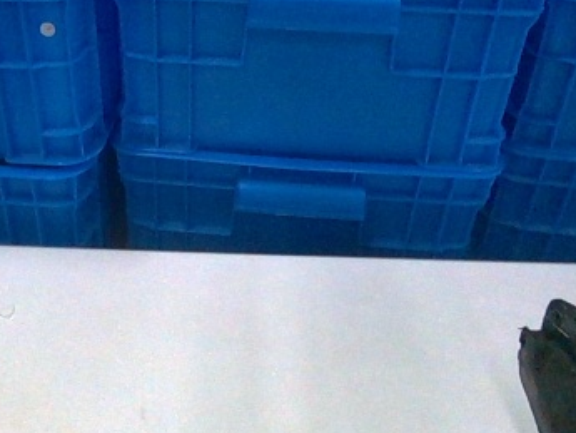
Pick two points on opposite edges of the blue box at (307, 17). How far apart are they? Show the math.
Real size ≈ 29.1 cm
Opposite edges: (121, 13), (531, 22)
Size in the image = √((531 − 121)² + (22 − 13)²) = 410 px
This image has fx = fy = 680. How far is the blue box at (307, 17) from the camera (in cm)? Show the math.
Depth = focal length × real size ÷ size in the image = 680 × 29.1 ÷ 410 = 48.3 cm
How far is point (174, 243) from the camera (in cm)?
59.6
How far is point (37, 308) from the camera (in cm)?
46.7
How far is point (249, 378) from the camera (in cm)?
41.7
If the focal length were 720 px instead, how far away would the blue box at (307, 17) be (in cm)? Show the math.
Depth = focal length × real size ÷ size in the image = 720 × 29.1 ÷ 410 = 51.1 cm
